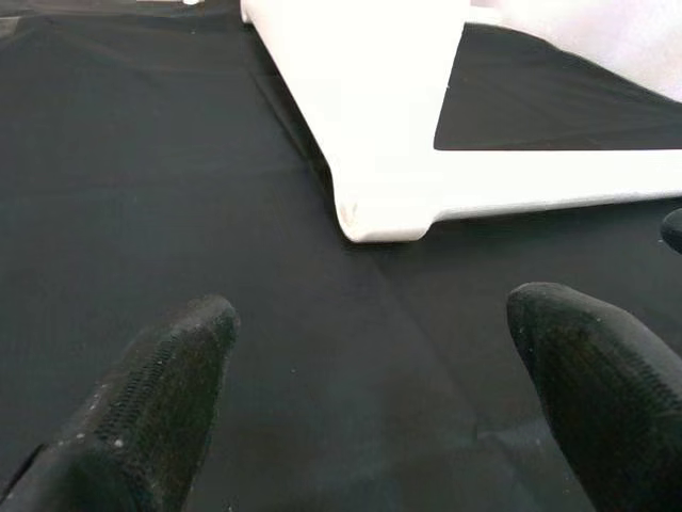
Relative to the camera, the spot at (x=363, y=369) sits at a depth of 21.4 centimetres.
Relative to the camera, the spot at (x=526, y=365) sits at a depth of 9.4 centimetres.
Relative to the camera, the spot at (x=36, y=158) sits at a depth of 30.2 centimetres.
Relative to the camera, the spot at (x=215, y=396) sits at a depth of 8.6 centimetres.
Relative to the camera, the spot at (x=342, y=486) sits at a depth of 17.3 centimetres.
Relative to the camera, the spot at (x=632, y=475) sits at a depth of 6.4 centimetres.
